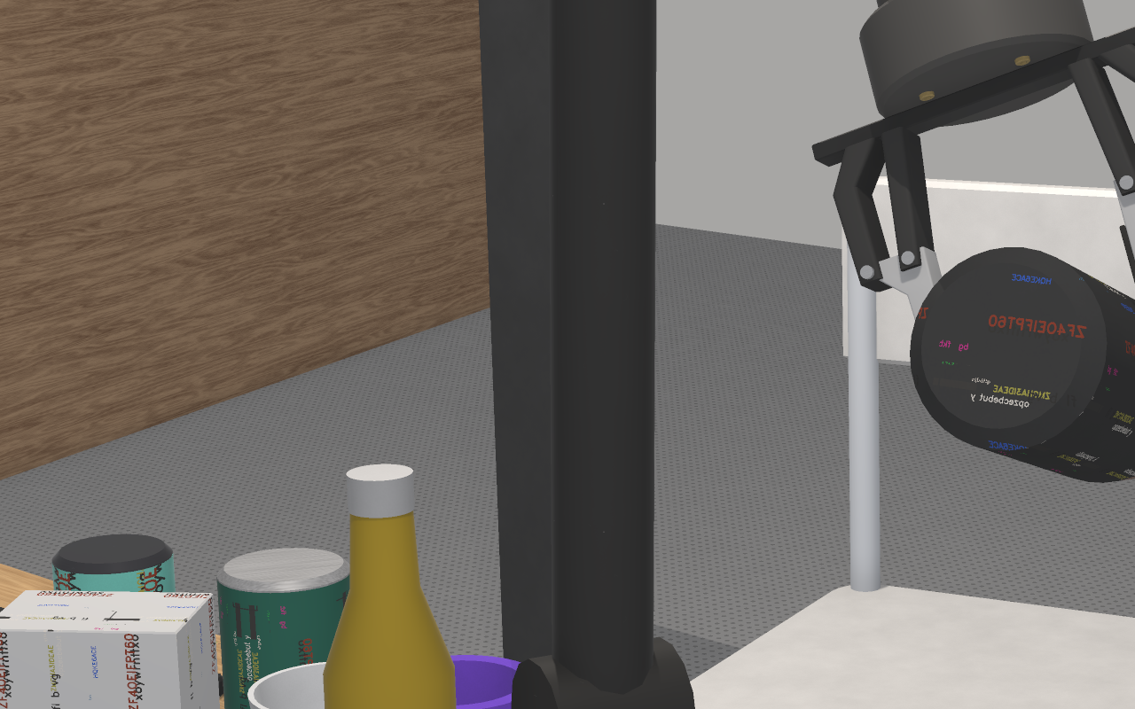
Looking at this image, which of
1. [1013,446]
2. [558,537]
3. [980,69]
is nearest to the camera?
[1013,446]

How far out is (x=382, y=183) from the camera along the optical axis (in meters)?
6.002

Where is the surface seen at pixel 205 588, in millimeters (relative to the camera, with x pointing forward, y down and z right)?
(4336, 357, -554)

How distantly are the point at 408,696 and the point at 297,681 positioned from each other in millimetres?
194

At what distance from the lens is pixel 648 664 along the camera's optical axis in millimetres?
1284

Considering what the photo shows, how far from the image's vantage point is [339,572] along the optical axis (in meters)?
1.550

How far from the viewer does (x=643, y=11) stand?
3.926ft

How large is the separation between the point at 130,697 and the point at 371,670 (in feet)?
0.372

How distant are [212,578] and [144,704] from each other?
3127 mm

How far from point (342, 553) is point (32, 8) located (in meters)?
1.204

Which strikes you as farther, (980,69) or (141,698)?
(141,698)

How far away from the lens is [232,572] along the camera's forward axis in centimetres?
155.1

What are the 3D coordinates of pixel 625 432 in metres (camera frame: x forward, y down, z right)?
(1.242, 0.034, 0.025)

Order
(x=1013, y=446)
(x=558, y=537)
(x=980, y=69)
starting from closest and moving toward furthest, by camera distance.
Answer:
(x=1013, y=446) → (x=980, y=69) → (x=558, y=537)

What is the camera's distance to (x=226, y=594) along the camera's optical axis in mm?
1544

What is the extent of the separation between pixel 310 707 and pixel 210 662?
5.13 inches

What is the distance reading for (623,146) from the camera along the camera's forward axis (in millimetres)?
1207

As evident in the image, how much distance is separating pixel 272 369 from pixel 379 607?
14.678 ft

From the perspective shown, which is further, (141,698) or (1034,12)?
(141,698)

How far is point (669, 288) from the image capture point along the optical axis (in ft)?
21.576

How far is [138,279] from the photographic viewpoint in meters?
5.317

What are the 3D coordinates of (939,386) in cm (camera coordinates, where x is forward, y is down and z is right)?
(86.7, 1.0, 11.4)
